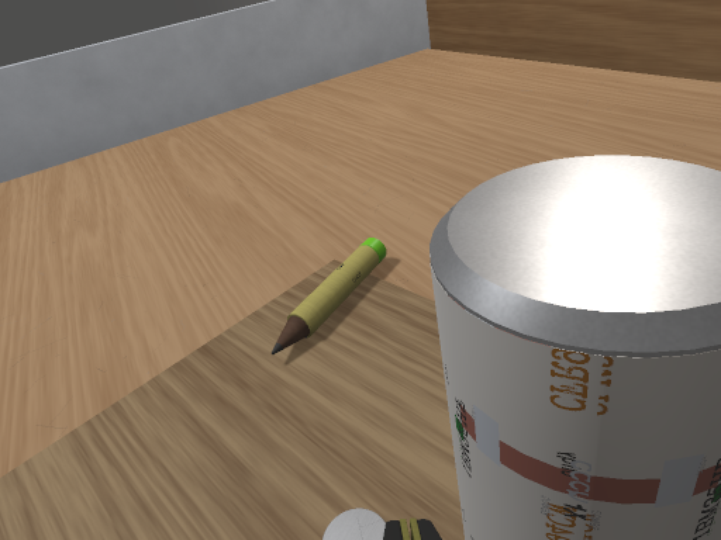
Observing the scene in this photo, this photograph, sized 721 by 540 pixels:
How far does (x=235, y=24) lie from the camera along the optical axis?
2.290 ft

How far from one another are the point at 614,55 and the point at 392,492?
57.3cm

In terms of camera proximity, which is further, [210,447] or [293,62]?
[293,62]

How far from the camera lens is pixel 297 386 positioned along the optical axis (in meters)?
0.25

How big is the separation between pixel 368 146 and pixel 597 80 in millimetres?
266

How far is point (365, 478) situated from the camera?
19.8 cm

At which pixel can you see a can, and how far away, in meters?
(585, 349), 0.075 meters

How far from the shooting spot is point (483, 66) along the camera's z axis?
0.69 metres

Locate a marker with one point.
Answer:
(331, 294)

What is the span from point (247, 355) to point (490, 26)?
2.102ft

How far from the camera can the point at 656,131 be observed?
1.376ft

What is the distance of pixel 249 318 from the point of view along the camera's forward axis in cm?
30.1

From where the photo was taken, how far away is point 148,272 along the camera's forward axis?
0.38m

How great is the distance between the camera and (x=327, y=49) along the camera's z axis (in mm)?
774

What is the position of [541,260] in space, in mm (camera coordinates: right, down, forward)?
(31, -2, 88)

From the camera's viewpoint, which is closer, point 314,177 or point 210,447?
point 210,447

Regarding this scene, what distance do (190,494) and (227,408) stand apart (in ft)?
0.14

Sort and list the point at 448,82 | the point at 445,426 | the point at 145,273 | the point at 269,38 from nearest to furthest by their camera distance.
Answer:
1. the point at 445,426
2. the point at 145,273
3. the point at 448,82
4. the point at 269,38

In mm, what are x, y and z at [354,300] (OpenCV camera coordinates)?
(-4, 18, 297)
